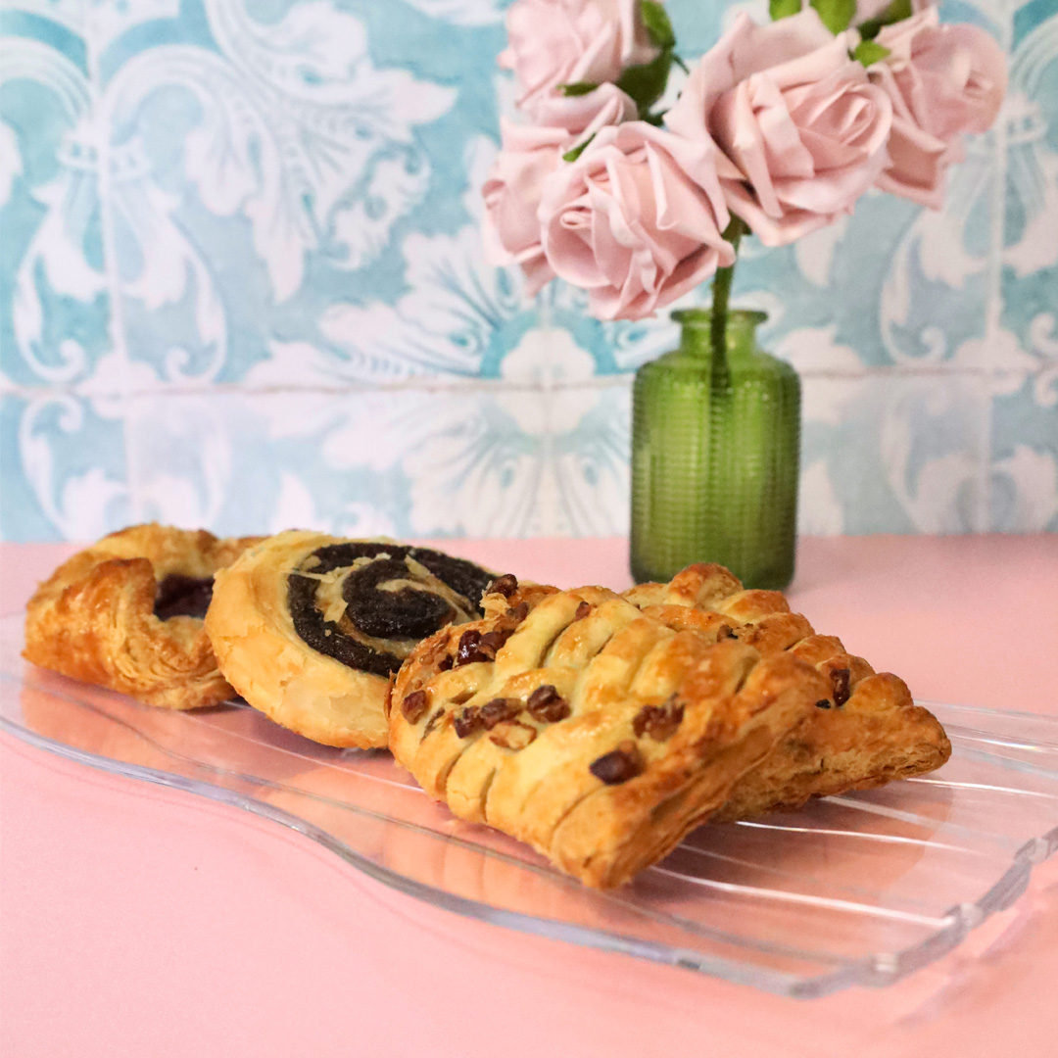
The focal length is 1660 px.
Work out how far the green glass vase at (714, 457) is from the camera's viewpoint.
~0.639m
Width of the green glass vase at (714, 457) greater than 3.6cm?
yes
